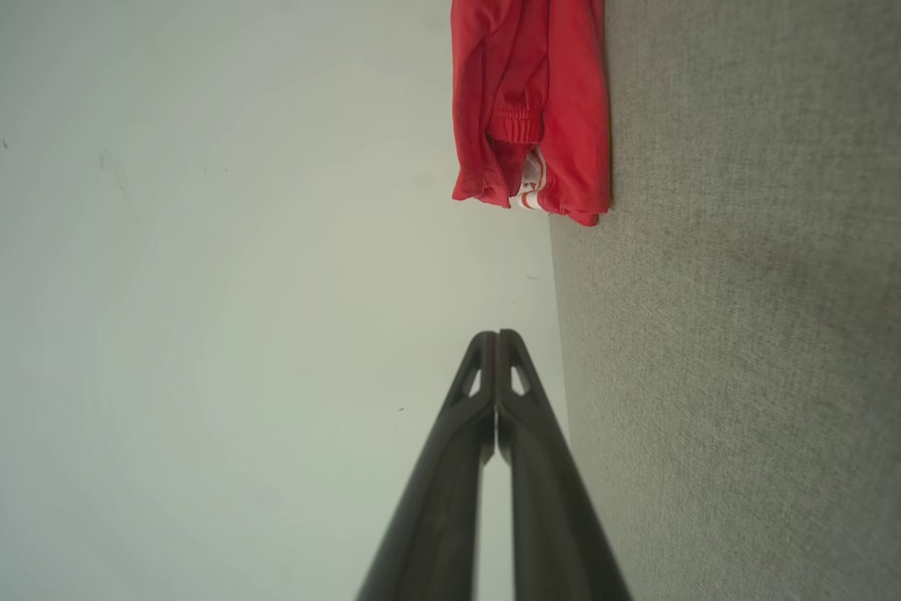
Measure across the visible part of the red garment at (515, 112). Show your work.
True size: about 7.4 cm
Edges: (453, 113), (606, 112)
Size in the image = sqrt((606 - 453)^2 + (113 - 112)^2) = 153 px
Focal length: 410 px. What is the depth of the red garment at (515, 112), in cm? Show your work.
Depth = focal length * true size / size in the image = 410 * 7.4 / 153 = 19.8 cm
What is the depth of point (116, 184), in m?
0.430
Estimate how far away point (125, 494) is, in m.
0.595
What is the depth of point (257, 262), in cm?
50.0
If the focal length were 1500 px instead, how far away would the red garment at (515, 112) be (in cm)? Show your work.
Depth = focal length * true size / size in the image = 1500 * 7.4 / 153 = 72.5 cm
